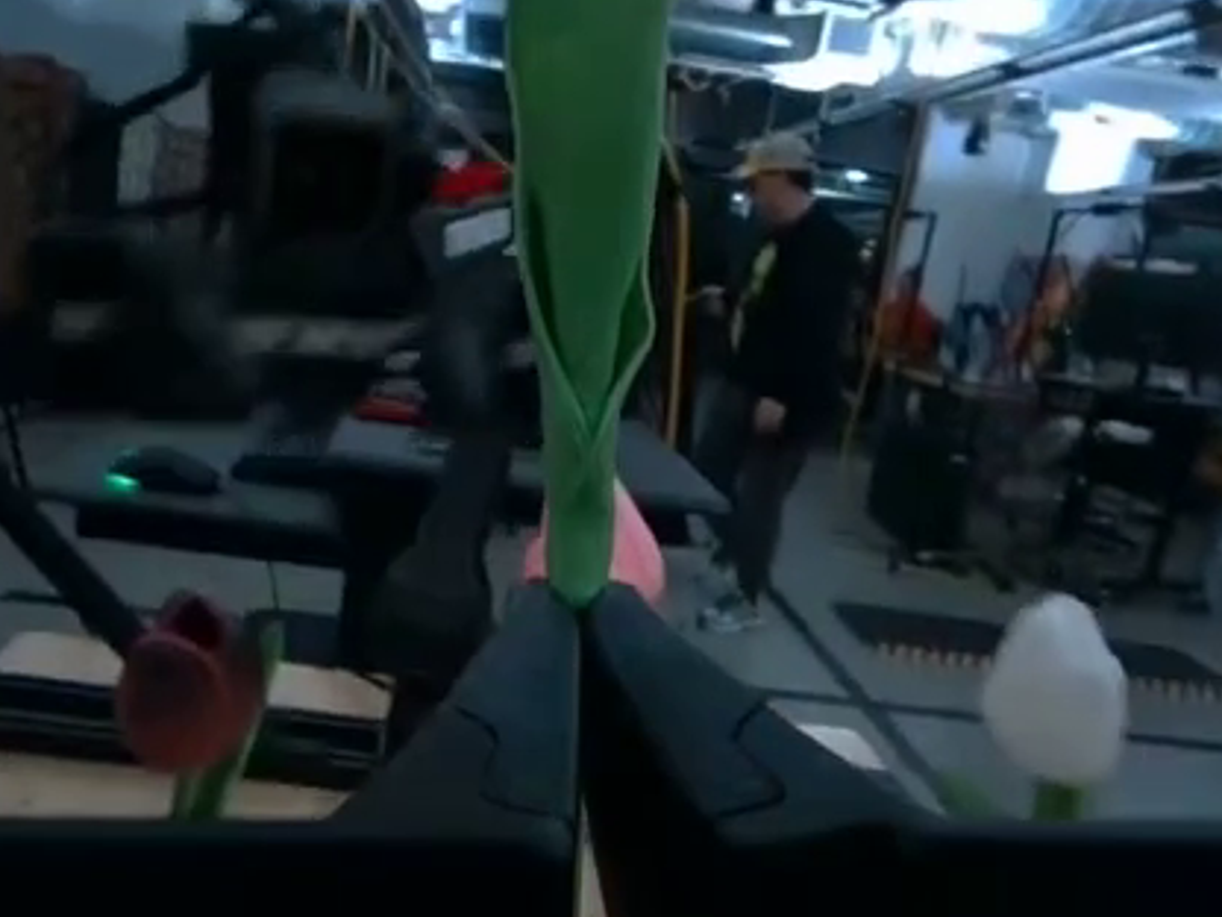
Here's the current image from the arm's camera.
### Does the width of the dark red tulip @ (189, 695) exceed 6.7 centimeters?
No

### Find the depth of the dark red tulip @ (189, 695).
0.202 meters, roughly.

